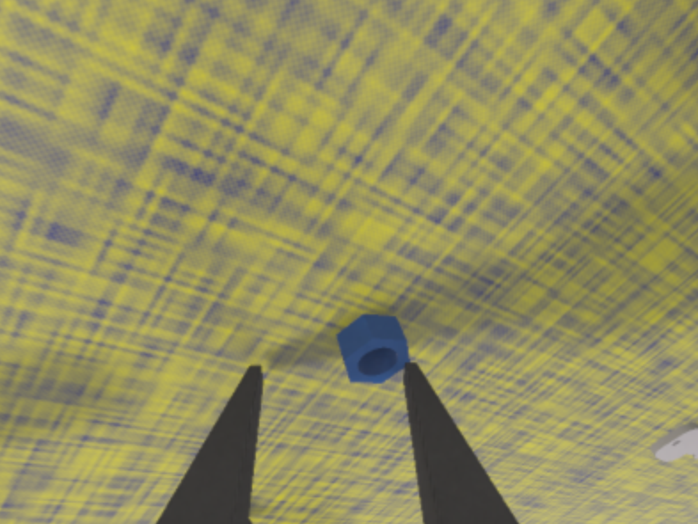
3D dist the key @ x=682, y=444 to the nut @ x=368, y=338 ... 185 millimetres
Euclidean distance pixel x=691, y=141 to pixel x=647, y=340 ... 76 millimetres
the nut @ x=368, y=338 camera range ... 118 millimetres
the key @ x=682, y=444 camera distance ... 223 millimetres
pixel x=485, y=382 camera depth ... 158 millimetres
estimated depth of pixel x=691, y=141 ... 115 millimetres
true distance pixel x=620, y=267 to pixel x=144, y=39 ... 128 millimetres
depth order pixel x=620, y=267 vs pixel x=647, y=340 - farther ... pixel x=647, y=340
